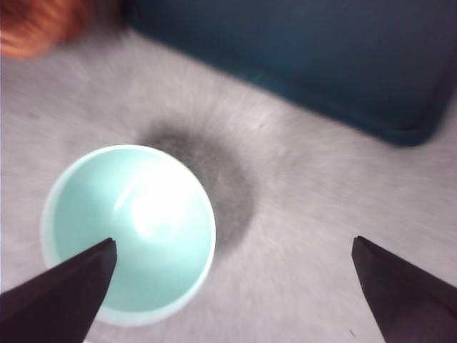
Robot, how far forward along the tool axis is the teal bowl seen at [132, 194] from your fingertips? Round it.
0.13 meters forward.
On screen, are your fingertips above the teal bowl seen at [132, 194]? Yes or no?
No.
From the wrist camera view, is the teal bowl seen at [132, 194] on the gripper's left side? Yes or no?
yes
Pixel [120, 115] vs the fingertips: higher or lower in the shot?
Higher.
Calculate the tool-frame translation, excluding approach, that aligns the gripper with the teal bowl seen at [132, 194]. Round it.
0.08 meters left, then 0.04 meters down.
